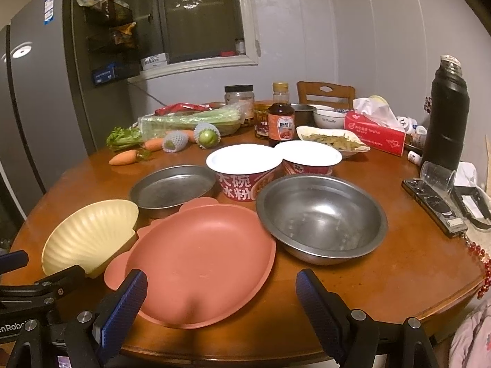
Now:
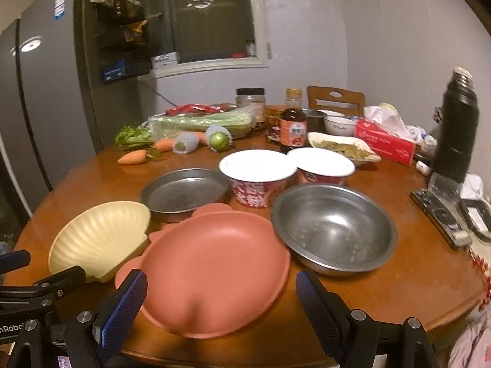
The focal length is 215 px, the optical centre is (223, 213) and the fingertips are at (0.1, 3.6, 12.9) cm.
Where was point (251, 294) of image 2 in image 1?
[239, 284]
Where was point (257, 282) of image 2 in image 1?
[245, 273]
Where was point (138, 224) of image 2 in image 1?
[127, 221]
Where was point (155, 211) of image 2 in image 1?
[143, 208]
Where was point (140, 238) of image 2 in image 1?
[128, 235]
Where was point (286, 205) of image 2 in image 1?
[272, 196]
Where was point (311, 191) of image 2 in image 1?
[298, 182]
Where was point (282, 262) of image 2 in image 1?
[268, 251]
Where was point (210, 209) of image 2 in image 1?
[197, 203]
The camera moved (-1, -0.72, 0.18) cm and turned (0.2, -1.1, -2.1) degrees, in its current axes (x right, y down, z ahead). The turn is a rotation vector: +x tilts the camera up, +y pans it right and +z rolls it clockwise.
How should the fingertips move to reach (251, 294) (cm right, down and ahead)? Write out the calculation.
Same point in image 1: (239, 284)
Lens distortion: too large to triangulate
Depth by eye ≈ 18.1 cm
Right of the camera ≈ 2.5 cm
Down from the camera ≈ 7.2 cm
From the fingertips = (right, down, depth) − fingertips = (2.5, 7.2, 18.1) − (0.1, 3.6, 12.9) = (2.4, 3.6, 5.2) cm
Between the fingers? no
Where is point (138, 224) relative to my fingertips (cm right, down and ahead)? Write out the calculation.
Same point in image 1: (127, 221)
Lens distortion: small
Corrected for the turn = (127, 221) rotated by (-0.2, 1.1, 2.1) degrees = (132, 218)
Disparity in x = 132 − 138 = -6 px, too small to triangulate
Depth by eye ≈ 26.1 cm
Right of the camera ≈ -10.9 cm
Down from the camera ≈ 1.5 cm
From the fingertips = (right, down, depth) − fingertips = (-10.9, 1.5, 26.1) − (0.1, 3.6, 12.9) = (-11.0, -2.1, 13.2) cm
Between the fingers? no
